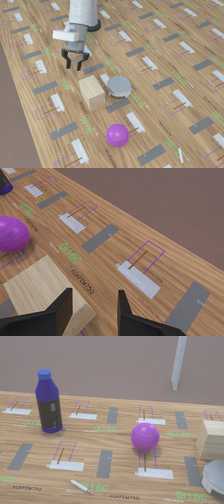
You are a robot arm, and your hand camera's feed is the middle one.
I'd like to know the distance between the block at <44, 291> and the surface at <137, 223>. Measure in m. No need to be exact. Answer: 0.22
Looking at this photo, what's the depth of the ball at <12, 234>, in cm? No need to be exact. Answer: 22
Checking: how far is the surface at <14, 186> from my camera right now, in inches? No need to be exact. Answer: 16
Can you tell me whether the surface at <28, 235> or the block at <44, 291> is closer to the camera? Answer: block at <44, 291>
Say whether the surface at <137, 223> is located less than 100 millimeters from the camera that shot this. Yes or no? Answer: no
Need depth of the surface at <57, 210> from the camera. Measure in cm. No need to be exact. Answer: 33
